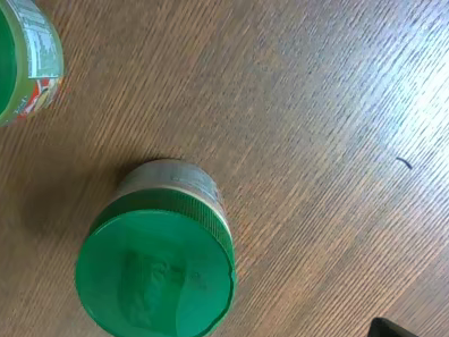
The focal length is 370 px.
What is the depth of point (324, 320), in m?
0.250
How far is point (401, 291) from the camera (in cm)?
23.9
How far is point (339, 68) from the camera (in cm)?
19.5
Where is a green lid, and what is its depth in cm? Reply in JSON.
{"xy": [155, 276], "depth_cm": 14.8}
